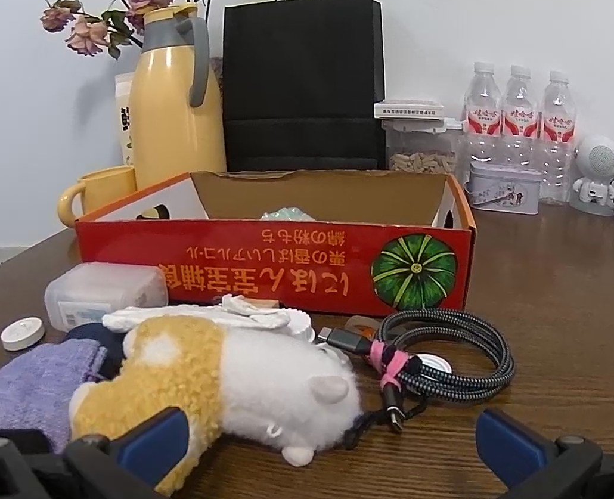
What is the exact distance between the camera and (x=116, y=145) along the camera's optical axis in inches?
36.09

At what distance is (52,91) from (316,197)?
0.825 m

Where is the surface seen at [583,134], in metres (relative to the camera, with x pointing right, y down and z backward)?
(0.469, -0.215, -0.642)

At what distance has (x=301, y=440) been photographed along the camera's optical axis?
0.189 meters

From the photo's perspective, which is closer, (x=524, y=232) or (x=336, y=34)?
(x=524, y=232)

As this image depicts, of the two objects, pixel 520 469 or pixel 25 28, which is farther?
pixel 25 28

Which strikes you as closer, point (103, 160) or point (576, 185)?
point (576, 185)

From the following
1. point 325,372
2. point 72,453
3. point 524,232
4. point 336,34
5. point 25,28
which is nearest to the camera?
point 72,453

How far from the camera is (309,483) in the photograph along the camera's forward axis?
183 mm

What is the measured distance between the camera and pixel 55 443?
0.551 ft

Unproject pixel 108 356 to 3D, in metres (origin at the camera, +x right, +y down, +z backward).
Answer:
(-0.114, 0.058, -0.230)

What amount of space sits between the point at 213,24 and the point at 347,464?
0.814 meters

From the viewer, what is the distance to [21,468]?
65 mm

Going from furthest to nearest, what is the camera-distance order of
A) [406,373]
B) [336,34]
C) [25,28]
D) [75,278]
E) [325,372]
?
[25,28] > [336,34] > [75,278] > [406,373] > [325,372]

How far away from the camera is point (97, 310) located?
293 mm

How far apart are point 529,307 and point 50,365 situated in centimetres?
34.6

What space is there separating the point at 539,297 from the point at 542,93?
1.543 feet

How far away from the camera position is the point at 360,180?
0.518 meters

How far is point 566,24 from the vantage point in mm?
591

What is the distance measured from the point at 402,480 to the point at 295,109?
1.955 ft

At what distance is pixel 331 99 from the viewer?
65.0 centimetres

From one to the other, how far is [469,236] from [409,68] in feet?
1.714

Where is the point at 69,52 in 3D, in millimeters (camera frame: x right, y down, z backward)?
(-564, -485, -874)
